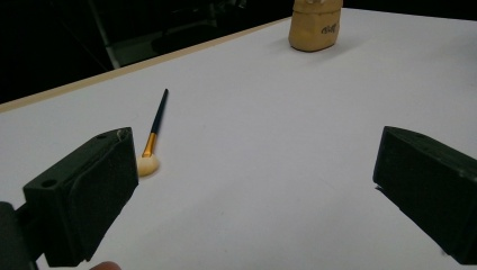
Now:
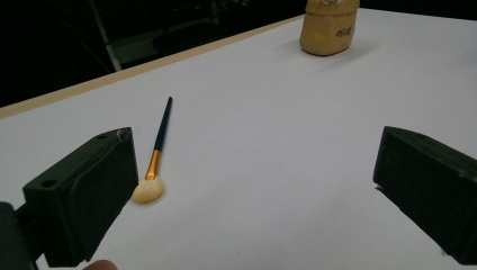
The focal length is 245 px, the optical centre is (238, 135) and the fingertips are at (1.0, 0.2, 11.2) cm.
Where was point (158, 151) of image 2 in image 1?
[154, 134]
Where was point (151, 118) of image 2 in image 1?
[148, 108]
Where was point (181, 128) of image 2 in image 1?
[176, 116]
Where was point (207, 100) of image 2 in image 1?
[201, 92]
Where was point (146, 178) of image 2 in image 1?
[143, 156]
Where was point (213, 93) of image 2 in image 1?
[206, 86]
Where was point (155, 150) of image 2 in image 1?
[152, 133]
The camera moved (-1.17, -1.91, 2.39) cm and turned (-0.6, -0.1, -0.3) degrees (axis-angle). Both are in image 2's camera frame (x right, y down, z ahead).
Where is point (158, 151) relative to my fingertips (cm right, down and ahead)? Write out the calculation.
In image 1: (154, 134)
Lens distortion: small
Without the rotation = (154, 134) rotated by (0.6, 0.1, 0.3) degrees = (154, 131)
Parallax in y = 131 − 151 = -20 px
Pixels from centre = 131 − 135 = -4 px
Depth = (focal length × move down − pixels from centre × move ahead) ÷ parallax = (245 × (-1.91) − (-4) × 2.39) ÷ (-20) = (-467.95 − (-9.56)) ÷ (-20) = -458.39 ÷ (-20) = 22.9 cm
Right of the camera = (x − centre x) × depth ÷ focal length = (158 − 238) × 22.9 ÷ 245 = -7.5 cm
Down from the camera = (y − centre y) × depth ÷ focal length = (151 − 135) × 22.9 ÷ 245 = 1.5 cm
Offset = (right, down, depth) − fingertips = (-7.5, 1.5, 22.9) − (1.0, 0.2, 11.2) = (-8.5, 1.3, 11.7) cm
Would closing now pinch that exact spot? no
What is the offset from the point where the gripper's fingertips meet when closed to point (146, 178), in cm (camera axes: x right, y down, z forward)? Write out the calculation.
In image 1: (143, 156)
Lens distortion: small
Without the rotation = (143, 156) rotated by (0.6, 0.1, 0.3) degrees = (143, 153)
Parallax in y = 153 − 178 = -25 px
Pixels from centre = 153 − 135 = 18 px
Depth = (focal length × move down − pixels from centre × move ahead) ÷ parallax = (245 × (-1.91) − 18 × 2.39) ÷ (-25) = (-467.95 − 43.02) ÷ (-25) = -510.97 ÷ (-25) = 20.4 cm
Right of the camera = (x − centre x) × depth ÷ focal length = (146 − 238) × 20.4 ÷ 245 = -7.7 cm
Down from the camera = (y − centre y) × depth ÷ focal length = (178 − 135) × 20.4 ÷ 245 = 3.6 cm
Offset = (right, down, depth) − fingertips = (-7.7, 3.6, 20.4) − (1.0, 0.2, 11.2) = (-8.7, 3.4, 9.2) cm
Would closing now pinch that exact spot? no
